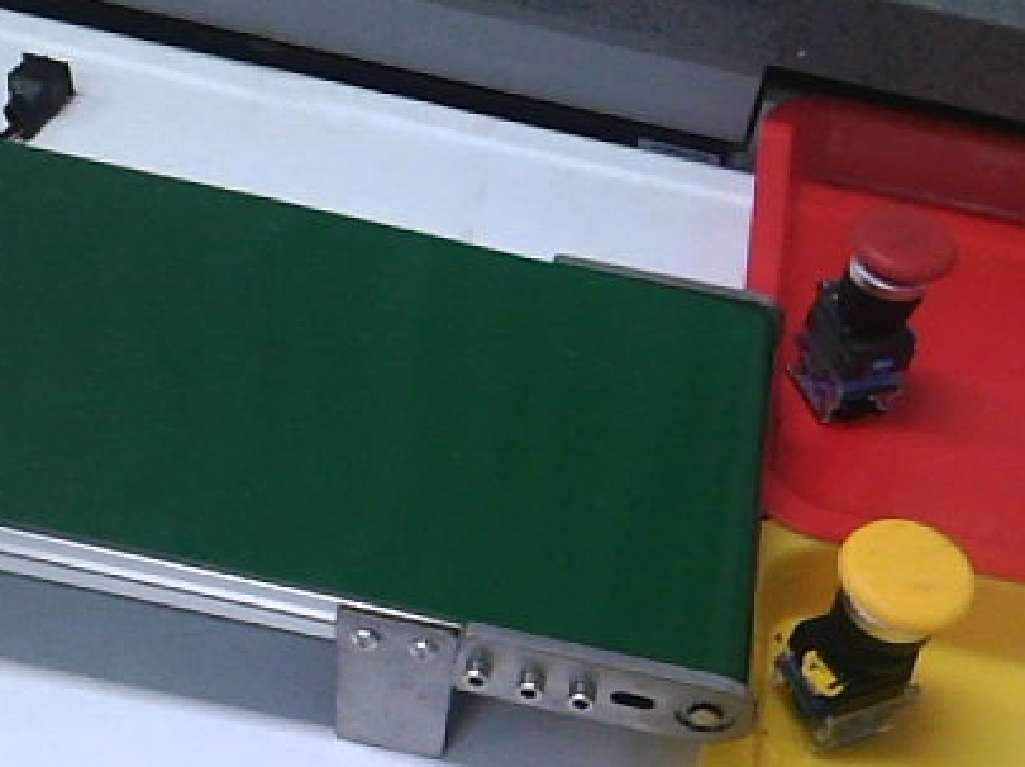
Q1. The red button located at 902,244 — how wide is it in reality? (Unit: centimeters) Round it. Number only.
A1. 3

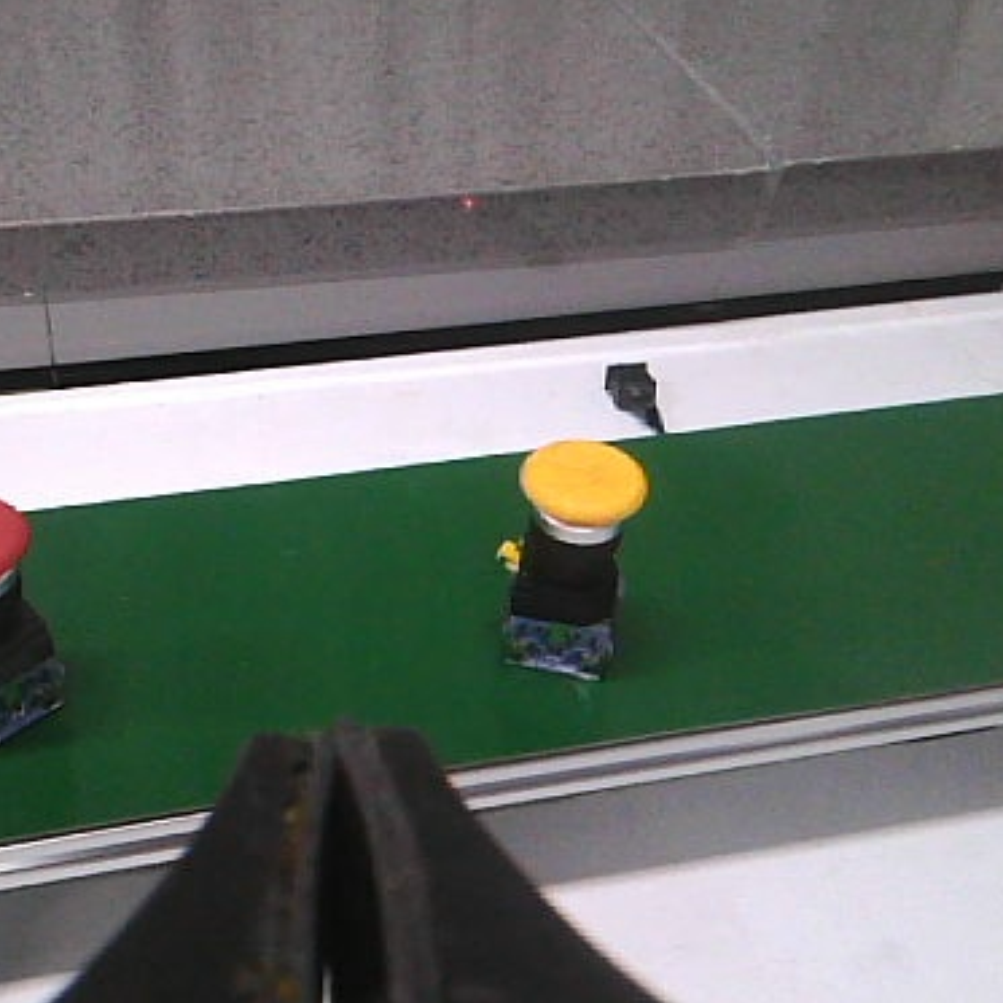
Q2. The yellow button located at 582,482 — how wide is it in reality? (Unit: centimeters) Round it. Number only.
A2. 4

